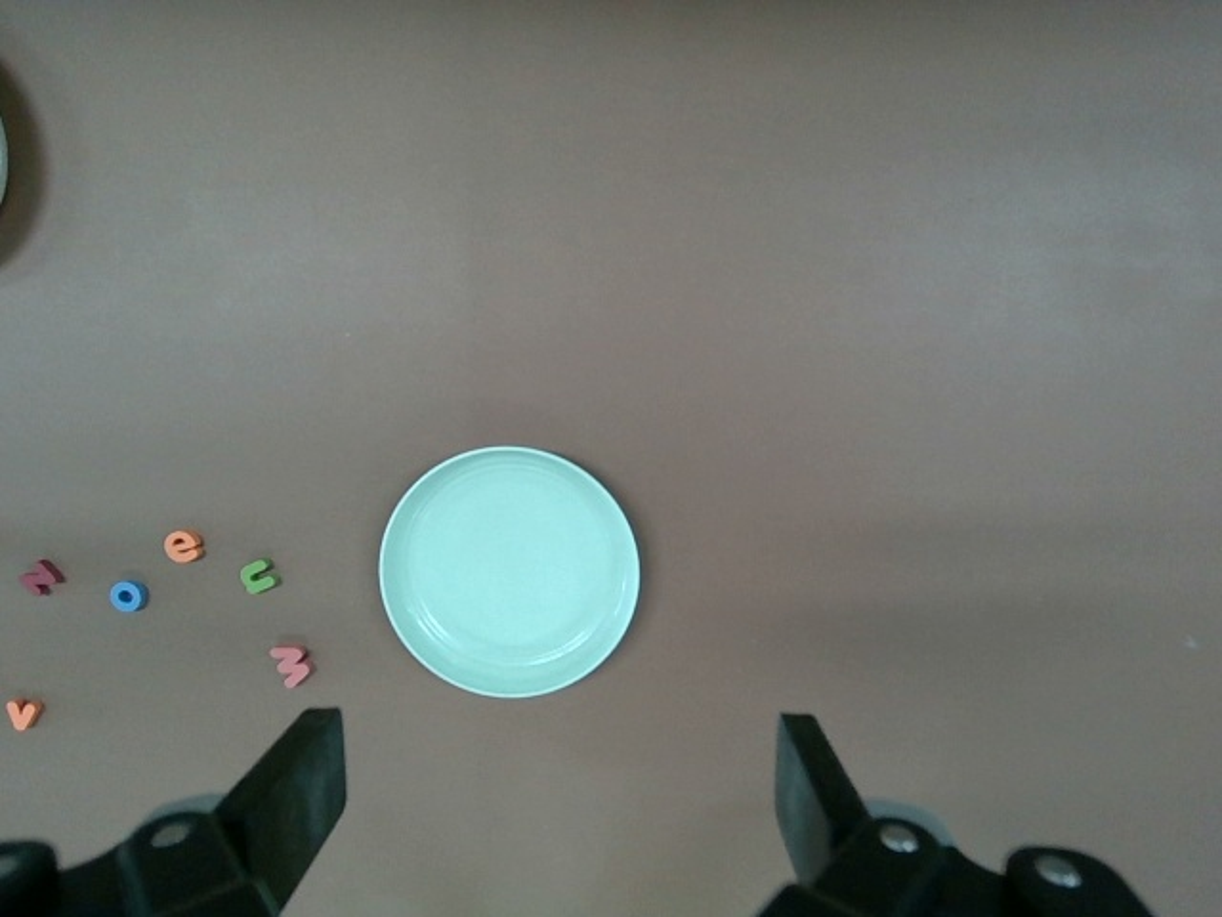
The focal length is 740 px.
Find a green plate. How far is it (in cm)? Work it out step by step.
Position in the image: (506, 572)
Endpoints: (379, 573), (640, 573)
Apparent size = 640 - 379 = 261 px
True size: about 20.0 cm
Depth = focal length * true size / apparent size = 740 * 20.0 / 261 = 56.7 cm
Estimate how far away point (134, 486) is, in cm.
58.3
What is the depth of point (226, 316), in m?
0.563
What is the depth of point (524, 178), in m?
0.546
